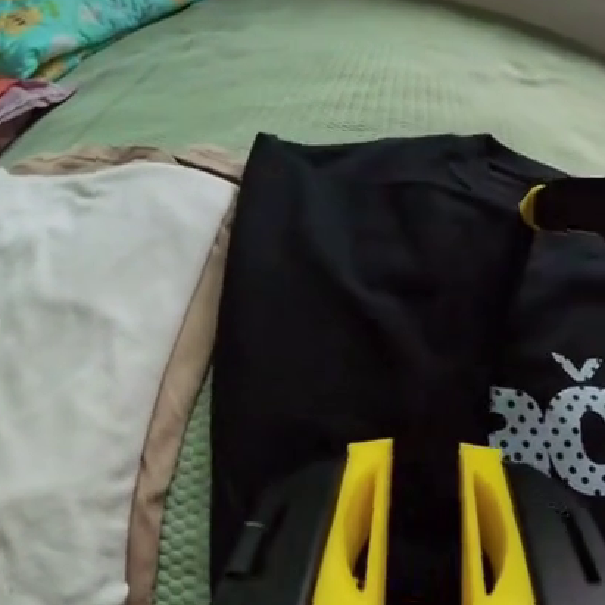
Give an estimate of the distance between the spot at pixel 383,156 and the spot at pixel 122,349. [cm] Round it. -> Roughly 35 centimeters
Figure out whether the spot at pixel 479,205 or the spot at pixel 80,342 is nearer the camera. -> The spot at pixel 80,342
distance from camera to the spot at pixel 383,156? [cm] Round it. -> Roughly 49 centimeters
